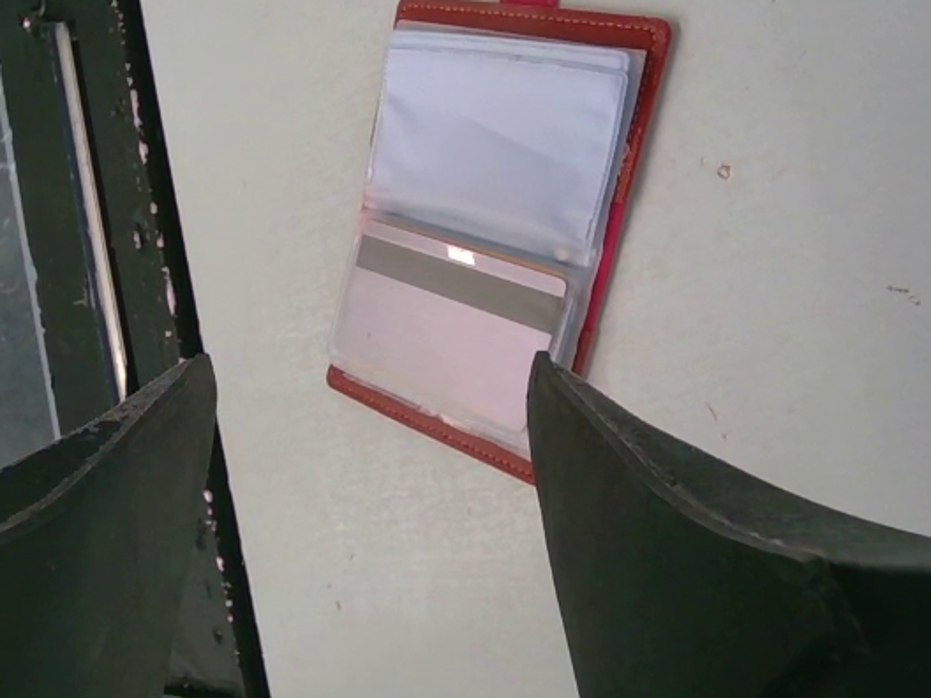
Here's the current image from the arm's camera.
Guess how far the card holder at (492, 215) is from the lens.
(A) 26.8cm
(B) 68.9cm
(C) 43.0cm
(D) 110.4cm
Answer: A
how long is the thing, the card holder at (492, 215)
(A) 75.2cm
(B) 7.2cm
(C) 34.5cm
(D) 15.8cm
Answer: D
